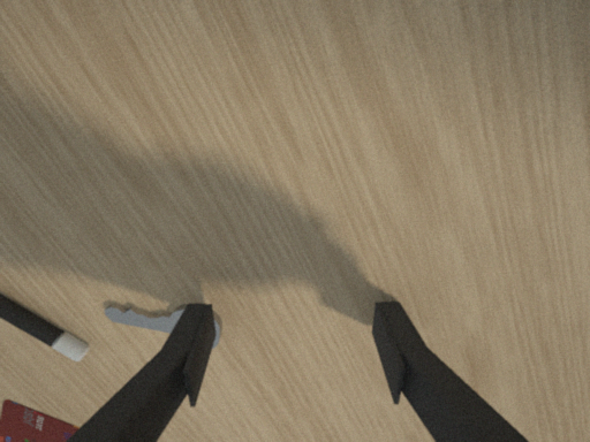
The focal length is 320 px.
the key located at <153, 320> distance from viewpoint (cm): 13.1
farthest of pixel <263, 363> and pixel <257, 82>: pixel <263, 363>
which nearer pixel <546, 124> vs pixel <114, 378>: pixel <546, 124>
